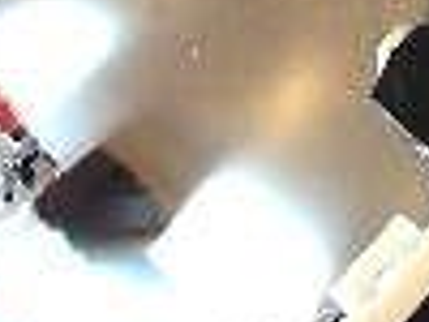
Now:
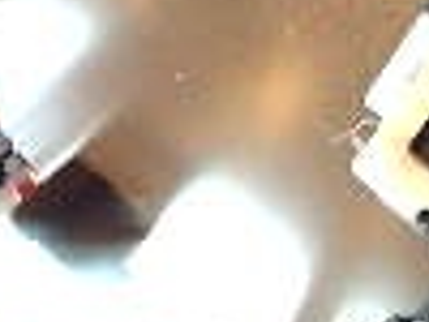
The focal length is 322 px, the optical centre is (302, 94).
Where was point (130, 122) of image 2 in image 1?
[155, 112]
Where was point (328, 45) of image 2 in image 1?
[352, 32]
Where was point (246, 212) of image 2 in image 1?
[270, 203]
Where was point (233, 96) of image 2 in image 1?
[259, 86]
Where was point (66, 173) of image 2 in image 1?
[90, 163]
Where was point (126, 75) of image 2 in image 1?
[153, 68]
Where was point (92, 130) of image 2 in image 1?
[116, 123]
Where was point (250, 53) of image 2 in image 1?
[276, 42]
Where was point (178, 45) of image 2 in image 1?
[204, 36]
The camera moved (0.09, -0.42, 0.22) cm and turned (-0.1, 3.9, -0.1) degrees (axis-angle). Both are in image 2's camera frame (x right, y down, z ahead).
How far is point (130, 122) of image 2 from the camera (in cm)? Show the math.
In image 1: (155, 112)
Lens distortion: too large to triangulate
Depth by eye ≈ 16.7 cm
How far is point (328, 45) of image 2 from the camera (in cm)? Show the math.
In image 1: (352, 32)
Lens distortion: small
Corrected for the turn = (352, 32) rotated by (0.1, -3.9, 0.1) degrees = (330, 32)
Shift in y = 32 - 45 = -13 px
Pixels from centre = 32 - 94 = -62 px
Depth = (focal length · move down - pixels from centre · move ahead) / shift = (322 · (-0.42) - (-62) · 0.22) / (-13) = (-135.24 - (-13.64)) / (-13) = -121.6 / (-13) = 9.4 cm
